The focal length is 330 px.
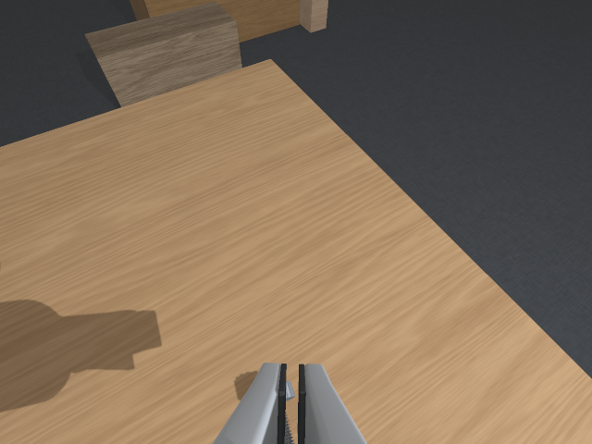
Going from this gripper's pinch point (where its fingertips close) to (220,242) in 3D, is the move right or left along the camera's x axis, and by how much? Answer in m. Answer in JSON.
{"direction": "left", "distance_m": 0.071}

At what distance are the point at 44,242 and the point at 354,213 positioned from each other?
0.30 metres

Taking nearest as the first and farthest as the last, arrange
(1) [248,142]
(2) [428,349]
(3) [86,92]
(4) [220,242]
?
(2) [428,349] < (4) [220,242] < (1) [248,142] < (3) [86,92]

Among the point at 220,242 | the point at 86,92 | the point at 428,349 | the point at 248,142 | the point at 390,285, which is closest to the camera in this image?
the point at 428,349

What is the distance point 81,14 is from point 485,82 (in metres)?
2.56

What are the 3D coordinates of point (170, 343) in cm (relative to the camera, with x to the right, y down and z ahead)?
(-10.1, 9.8, 26.7)

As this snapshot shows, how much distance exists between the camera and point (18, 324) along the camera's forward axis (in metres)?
0.27

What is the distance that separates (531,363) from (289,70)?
6.199 ft

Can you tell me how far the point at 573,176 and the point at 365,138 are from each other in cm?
93.1

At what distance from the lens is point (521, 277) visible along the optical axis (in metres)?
1.20

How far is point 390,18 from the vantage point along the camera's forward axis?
7.262 feet

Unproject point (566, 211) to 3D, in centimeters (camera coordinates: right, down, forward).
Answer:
(111.6, -4.4, 136.3)

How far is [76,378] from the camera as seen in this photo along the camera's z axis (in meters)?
0.25

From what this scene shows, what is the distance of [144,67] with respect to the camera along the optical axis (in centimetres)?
149.8

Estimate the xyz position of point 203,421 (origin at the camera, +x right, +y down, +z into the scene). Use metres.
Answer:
(-0.067, 0.144, 0.238)

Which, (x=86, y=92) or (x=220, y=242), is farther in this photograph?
(x=86, y=92)

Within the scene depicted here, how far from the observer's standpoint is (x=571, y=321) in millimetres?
1112

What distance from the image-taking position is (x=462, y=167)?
58.49 inches

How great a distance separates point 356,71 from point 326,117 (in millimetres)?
1652

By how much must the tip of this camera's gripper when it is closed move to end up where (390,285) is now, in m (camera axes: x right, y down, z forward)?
(0.087, -0.009, 0.172)

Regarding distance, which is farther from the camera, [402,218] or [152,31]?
[152,31]

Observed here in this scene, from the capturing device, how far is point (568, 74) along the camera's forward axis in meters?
1.90

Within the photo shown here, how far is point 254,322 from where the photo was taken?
0.28 metres

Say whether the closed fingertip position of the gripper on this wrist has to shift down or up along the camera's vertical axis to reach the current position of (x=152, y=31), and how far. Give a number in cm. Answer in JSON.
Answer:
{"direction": "up", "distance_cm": 92.7}

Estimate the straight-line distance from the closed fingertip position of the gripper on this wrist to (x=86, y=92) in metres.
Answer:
2.09

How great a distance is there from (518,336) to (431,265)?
0.09 metres

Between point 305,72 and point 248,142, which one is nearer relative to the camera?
point 248,142
